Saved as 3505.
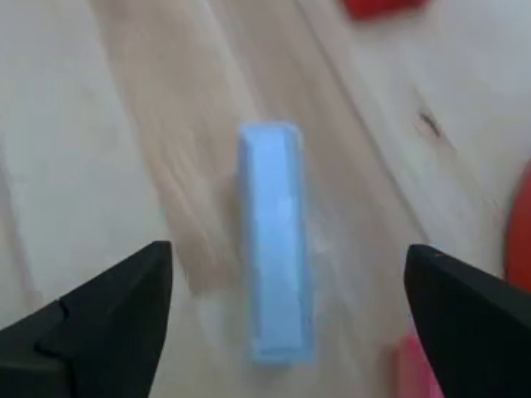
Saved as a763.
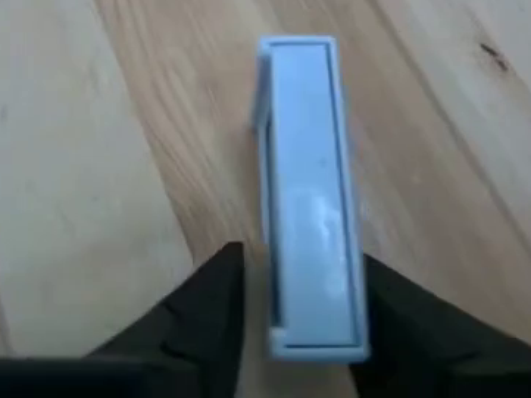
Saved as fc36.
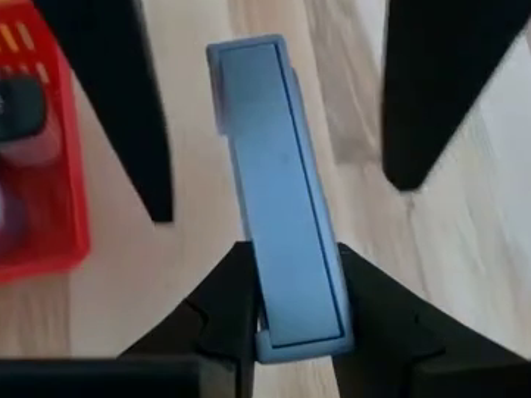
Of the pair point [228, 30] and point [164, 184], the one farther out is point [228, 30].
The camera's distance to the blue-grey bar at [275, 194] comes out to 0.082 m.
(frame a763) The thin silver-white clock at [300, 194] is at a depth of 0.083 m.
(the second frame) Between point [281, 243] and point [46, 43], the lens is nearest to point [281, 243].
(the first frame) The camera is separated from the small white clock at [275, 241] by 0.119 m.
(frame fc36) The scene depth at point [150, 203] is 0.089 m.
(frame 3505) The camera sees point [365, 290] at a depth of 0.153 m.
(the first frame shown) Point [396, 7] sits 0.188 m from the camera.
